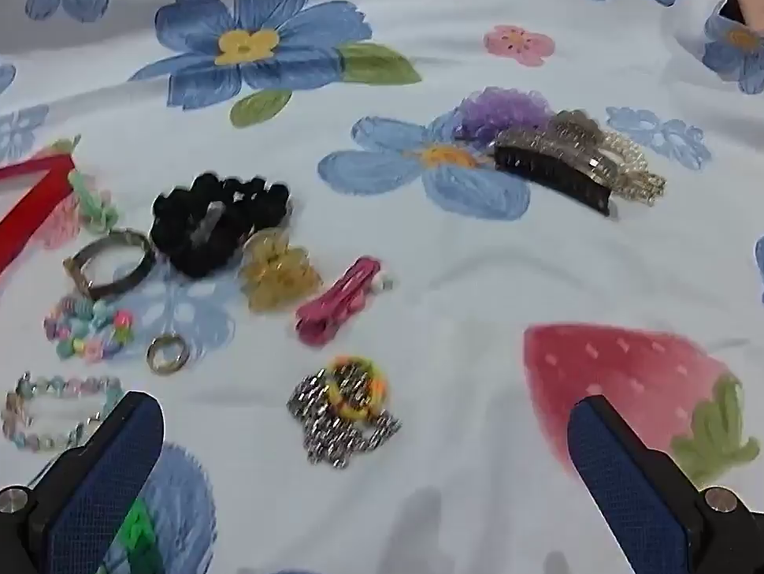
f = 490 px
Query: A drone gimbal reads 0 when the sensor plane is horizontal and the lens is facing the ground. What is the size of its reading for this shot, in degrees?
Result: 47
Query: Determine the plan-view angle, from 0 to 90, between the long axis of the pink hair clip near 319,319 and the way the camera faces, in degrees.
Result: 40
